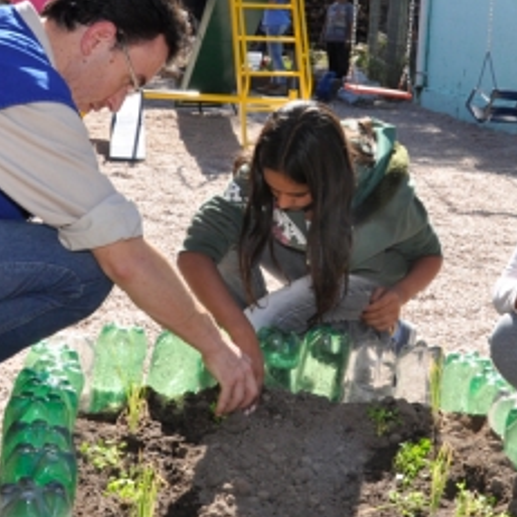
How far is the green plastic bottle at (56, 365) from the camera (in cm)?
260.0
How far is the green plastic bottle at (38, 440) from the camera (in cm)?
215.2
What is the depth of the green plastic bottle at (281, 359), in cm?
288.9
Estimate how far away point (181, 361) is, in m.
2.812
